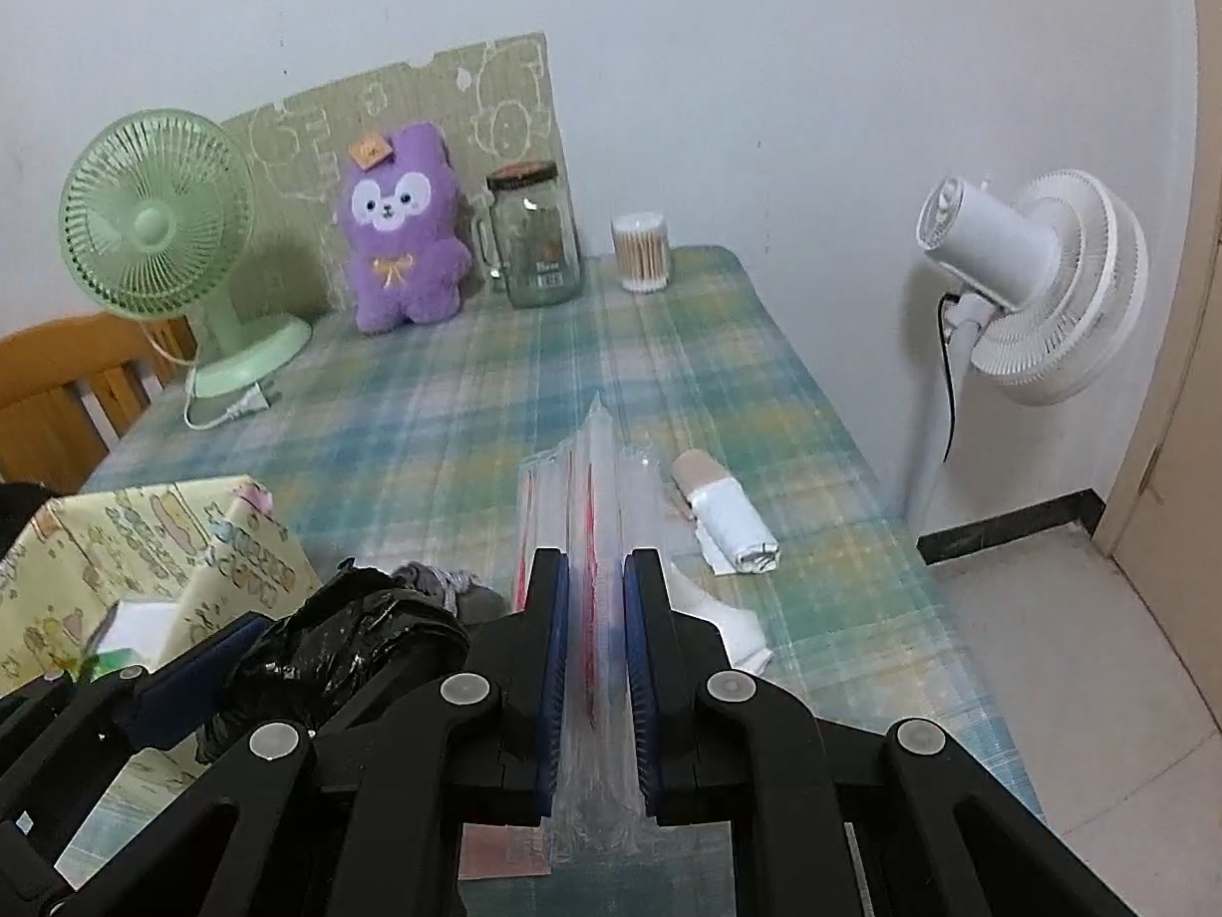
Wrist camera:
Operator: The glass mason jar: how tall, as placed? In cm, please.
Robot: 13 cm
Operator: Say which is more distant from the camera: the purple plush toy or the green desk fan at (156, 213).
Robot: The purple plush toy
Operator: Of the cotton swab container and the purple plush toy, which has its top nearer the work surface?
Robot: The cotton swab container
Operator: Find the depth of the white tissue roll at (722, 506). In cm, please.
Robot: 32 cm
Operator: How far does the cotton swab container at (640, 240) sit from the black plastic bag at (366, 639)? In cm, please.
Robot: 51 cm
